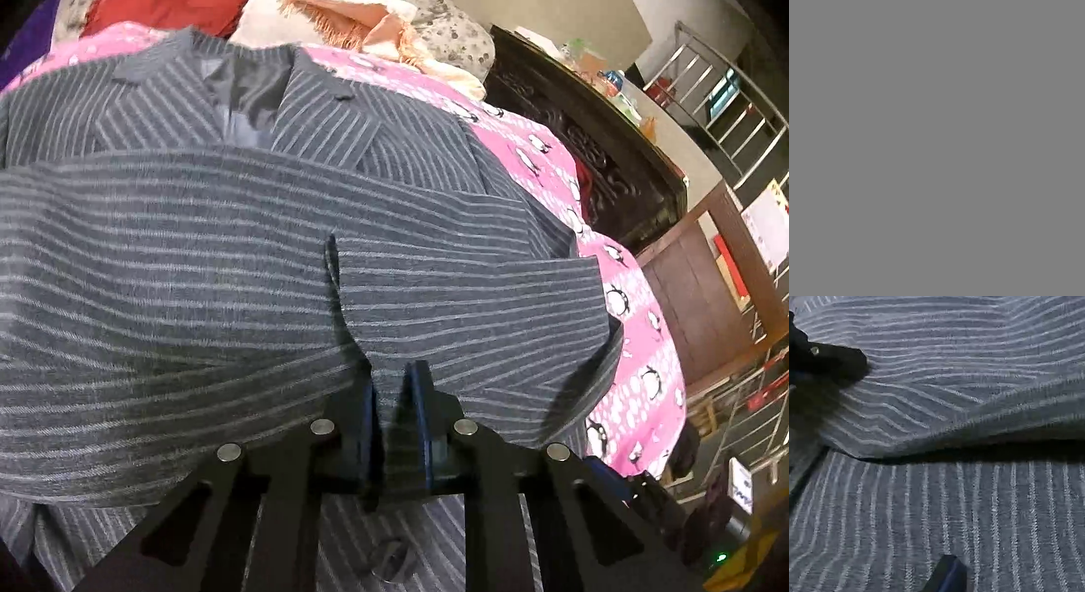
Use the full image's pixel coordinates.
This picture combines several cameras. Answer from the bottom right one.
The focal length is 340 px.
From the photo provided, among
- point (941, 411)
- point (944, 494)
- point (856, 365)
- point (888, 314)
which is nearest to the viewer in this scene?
point (944, 494)

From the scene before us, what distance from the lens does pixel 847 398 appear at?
7.87 inches

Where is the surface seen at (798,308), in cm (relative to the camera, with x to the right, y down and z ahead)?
(-17.4, -15.8, 35.7)

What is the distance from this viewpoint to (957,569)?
0.345 feet

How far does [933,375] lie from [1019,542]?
0.108 metres

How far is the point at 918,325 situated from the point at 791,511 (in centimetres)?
15.8

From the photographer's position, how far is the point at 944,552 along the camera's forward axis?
128 millimetres

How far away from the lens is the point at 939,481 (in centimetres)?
15.2

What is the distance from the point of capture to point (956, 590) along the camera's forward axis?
0.331 feet

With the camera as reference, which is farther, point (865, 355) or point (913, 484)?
point (865, 355)

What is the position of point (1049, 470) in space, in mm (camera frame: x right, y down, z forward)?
(49, 11, 140)

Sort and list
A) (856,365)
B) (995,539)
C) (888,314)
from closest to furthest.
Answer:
(995,539) → (856,365) → (888,314)

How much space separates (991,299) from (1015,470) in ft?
0.535

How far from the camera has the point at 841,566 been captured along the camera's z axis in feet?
0.434

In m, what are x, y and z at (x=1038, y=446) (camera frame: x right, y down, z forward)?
(0.046, 0.001, 0.149)

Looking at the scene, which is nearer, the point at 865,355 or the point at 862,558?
the point at 862,558

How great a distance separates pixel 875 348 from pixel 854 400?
59mm

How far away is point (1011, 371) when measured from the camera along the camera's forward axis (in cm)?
18.1

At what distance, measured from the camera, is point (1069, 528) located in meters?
0.120

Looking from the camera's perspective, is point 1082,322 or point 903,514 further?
point 1082,322

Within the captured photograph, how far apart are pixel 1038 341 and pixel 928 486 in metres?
0.114

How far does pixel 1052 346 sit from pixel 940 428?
8.8 centimetres

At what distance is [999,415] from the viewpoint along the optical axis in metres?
0.140
